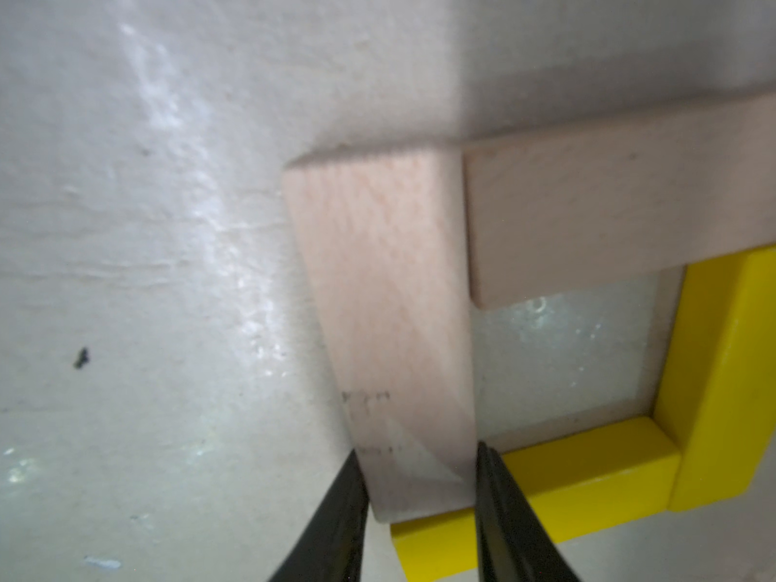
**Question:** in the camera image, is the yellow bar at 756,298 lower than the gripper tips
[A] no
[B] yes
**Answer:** A

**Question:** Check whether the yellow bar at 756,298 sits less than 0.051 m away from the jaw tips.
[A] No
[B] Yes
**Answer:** A

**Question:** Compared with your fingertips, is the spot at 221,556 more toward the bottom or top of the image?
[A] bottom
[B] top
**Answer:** A

